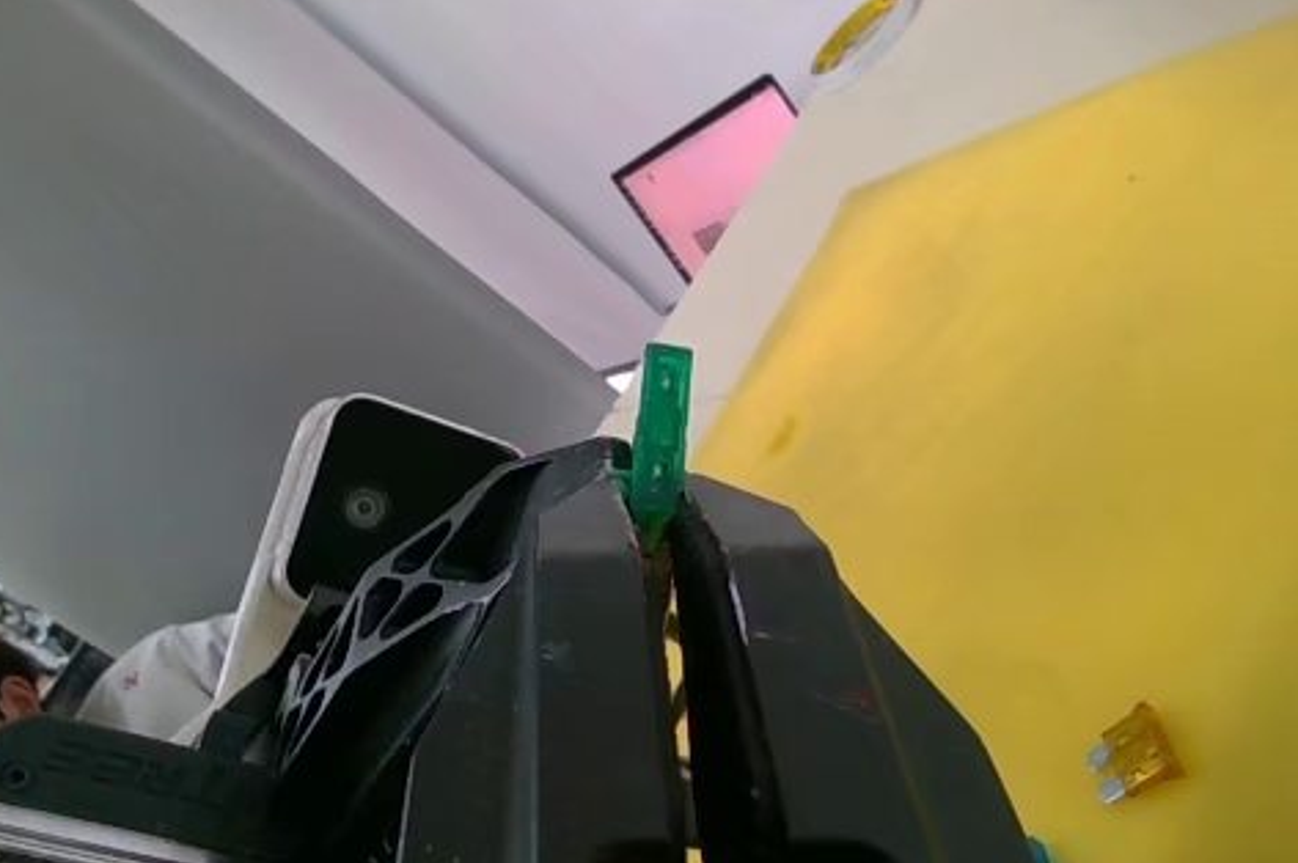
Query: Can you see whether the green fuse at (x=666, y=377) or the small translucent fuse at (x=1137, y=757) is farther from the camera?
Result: My answer is the small translucent fuse.
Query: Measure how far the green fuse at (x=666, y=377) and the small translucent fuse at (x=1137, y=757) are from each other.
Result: Looks like 19 centimeters.
